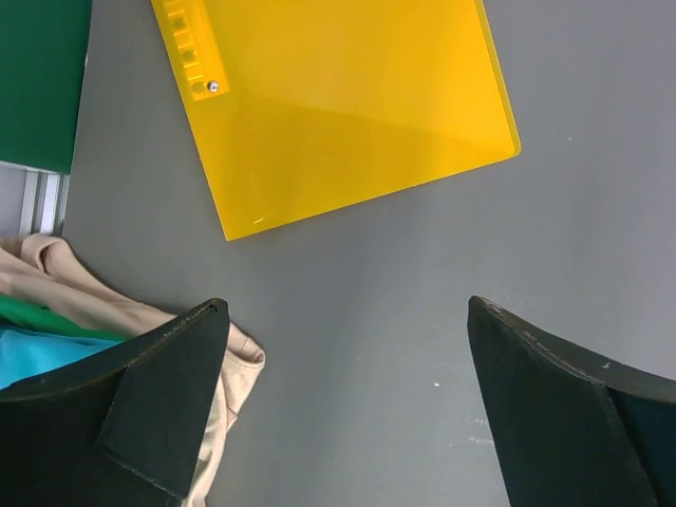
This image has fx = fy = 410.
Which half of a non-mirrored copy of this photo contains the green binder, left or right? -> left
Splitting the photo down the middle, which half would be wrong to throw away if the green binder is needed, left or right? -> left
